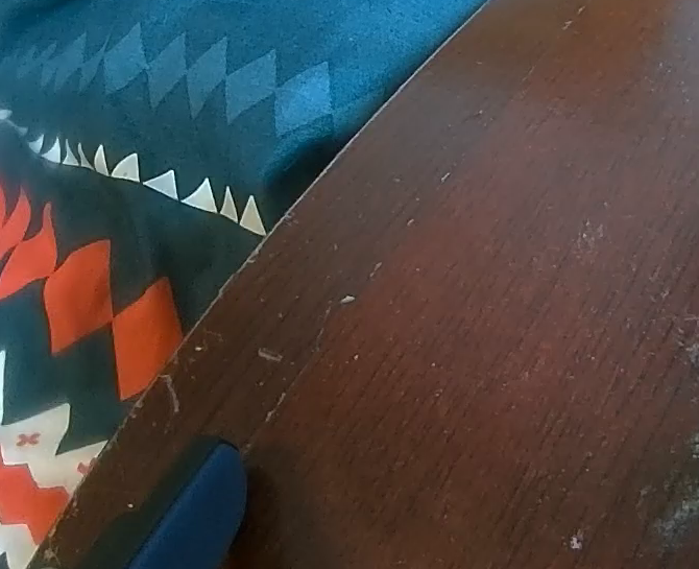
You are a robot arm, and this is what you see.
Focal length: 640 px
In this image, the depth of the point at x=131, y=114 is roughly 19.6 cm.
The z-distance from the camera to the point at x=443, y=238 is 13.3 cm.
The camera is separated from the point at x=24, y=252 by 21.0 cm.
The actual distance between the point at x=586, y=252 and the point at x=434, y=452 is close to 5.2 cm.
The estimated depth of the point at x=525, y=46 from the camera is 16.5 cm.
Of the point at x=239, y=37 and the point at x=434, y=452, the one farther from the camera is the point at x=239, y=37.
